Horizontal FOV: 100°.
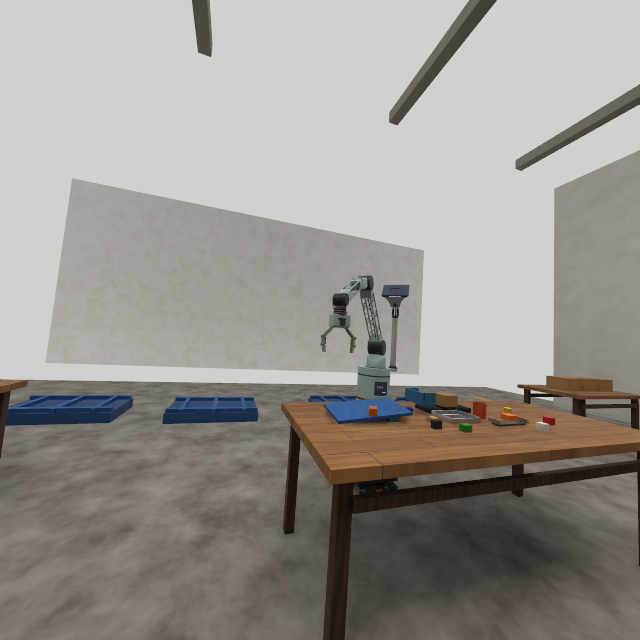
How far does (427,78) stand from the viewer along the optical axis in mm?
4025

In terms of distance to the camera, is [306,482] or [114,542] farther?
[306,482]

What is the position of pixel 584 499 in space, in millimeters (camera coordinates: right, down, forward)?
(2293, 1556, 2315)

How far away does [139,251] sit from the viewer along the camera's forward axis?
862.3 centimetres

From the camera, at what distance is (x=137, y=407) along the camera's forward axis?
4062 millimetres

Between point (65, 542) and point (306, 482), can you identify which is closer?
point (65, 542)

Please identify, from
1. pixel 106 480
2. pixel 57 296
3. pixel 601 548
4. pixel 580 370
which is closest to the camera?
pixel 601 548

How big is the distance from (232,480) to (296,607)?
118.9 centimetres

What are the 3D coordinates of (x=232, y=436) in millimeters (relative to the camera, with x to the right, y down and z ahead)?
(-1042, 1387, 3179)

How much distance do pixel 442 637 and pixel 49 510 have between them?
2.34m

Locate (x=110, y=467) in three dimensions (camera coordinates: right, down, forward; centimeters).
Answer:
(-180.0, 126.8, 229.4)

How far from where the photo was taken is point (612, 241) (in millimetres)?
5820

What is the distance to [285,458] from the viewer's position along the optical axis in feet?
8.85

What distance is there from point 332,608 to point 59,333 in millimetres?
10398

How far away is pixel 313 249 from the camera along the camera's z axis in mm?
10496

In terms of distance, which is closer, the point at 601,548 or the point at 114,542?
the point at 114,542

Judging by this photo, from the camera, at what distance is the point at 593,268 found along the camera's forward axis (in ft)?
19.98

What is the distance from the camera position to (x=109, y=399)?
147.33 inches

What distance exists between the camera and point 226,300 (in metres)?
9.38

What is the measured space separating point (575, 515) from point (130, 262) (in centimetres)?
1084.0

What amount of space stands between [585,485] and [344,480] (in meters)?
3.15

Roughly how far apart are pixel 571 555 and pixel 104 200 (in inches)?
468.98

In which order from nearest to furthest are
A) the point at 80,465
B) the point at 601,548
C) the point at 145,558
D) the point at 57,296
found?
the point at 145,558
the point at 601,548
the point at 80,465
the point at 57,296
